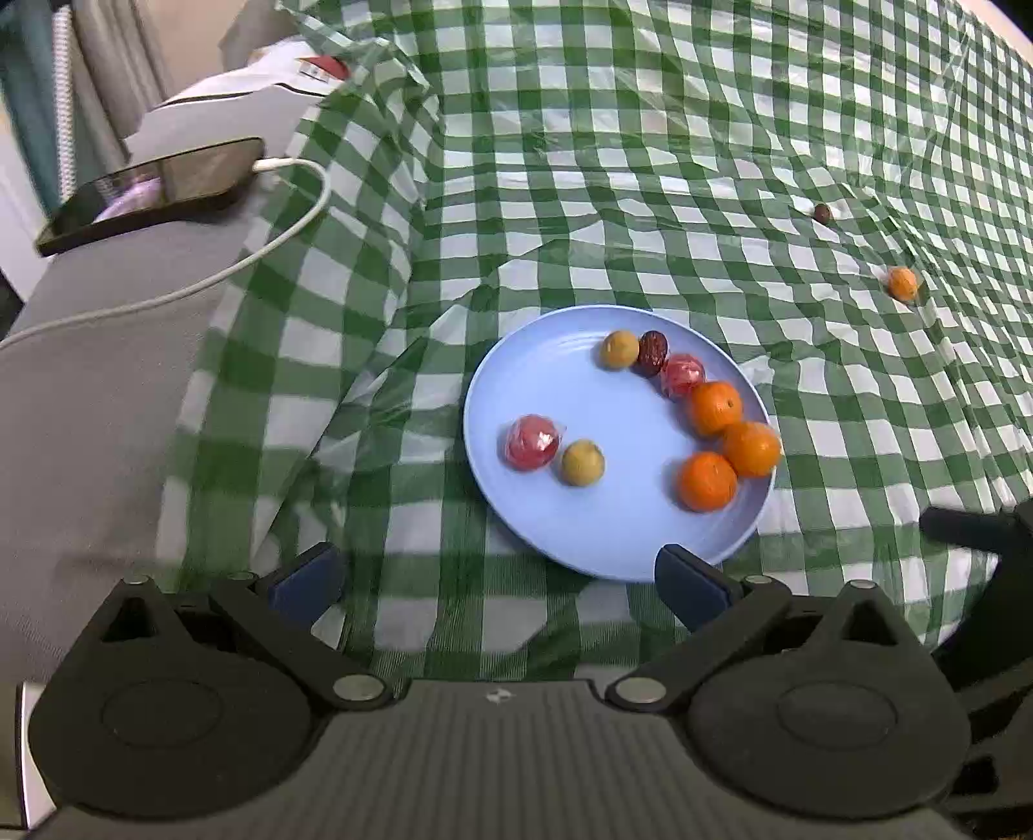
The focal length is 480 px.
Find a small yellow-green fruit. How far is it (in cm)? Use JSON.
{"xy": [618, 349], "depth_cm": 32.0}
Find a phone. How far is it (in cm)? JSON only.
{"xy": [152, 191], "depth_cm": 19.9}
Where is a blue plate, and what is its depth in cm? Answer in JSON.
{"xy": [620, 543], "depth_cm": 26.3}
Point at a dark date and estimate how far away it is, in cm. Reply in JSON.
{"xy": [653, 353], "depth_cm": 31.8}
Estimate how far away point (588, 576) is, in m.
0.25
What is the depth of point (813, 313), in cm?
36.7
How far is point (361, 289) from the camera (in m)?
0.29
